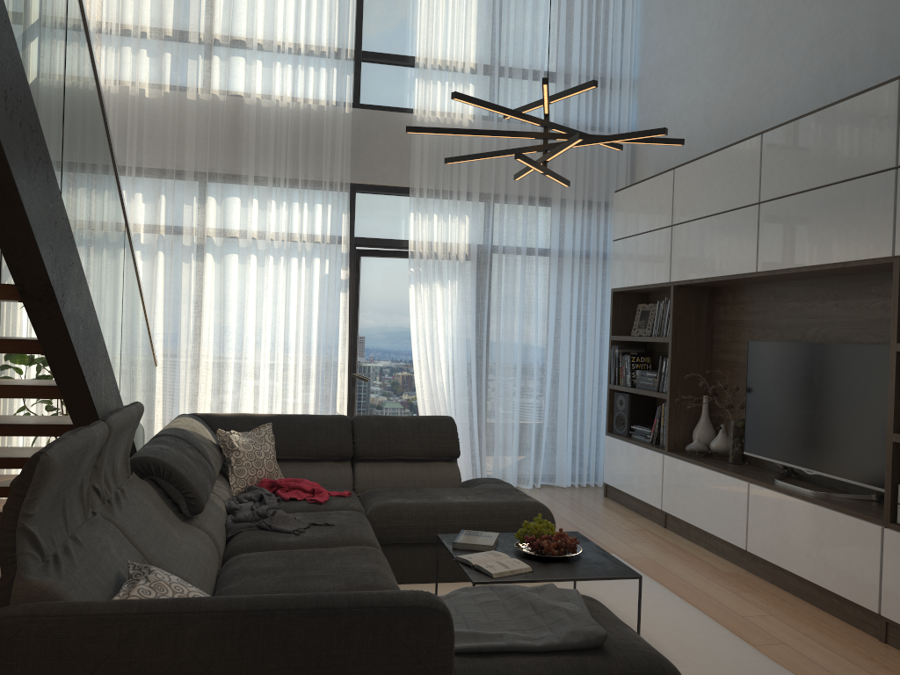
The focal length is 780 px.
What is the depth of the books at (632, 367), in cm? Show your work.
Opposite edges: (633, 353), (633, 386)
Physical span ≈ 26.2 cm
Apparent span = 386 − 353 = 33 px
Distance = focal length × physical span / apparent span = 780 × 26.2 / 33 = 619.3 cm
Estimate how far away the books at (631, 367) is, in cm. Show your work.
Opposite edges: (633, 353), (633, 386)
Physical span ≈ 26.5 cm
Apparent span = 386 − 353 = 33 px
Distance = focal length × physical span / apparent span = 780 × 26.5 / 33 = 626.4 cm
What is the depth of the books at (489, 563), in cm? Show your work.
Opposite edges: (456, 557), (532, 571)
Physical span ≈ 31.6 cm
Apparent span = √((532 − 456)² + (571 − 557)²) = 77 px
Distance = focal length × physical span / apparent span = 780 × 31.6 / 77 = 320.1 cm
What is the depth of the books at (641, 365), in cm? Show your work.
Opposite edges: (636, 353), (636, 386)
Physical span ≈ 25.6 cm
Apparent span = 386 − 353 = 33 px
Distance = focal length × physical span / apparent span = 780 × 25.6 / 33 = 605.1 cm
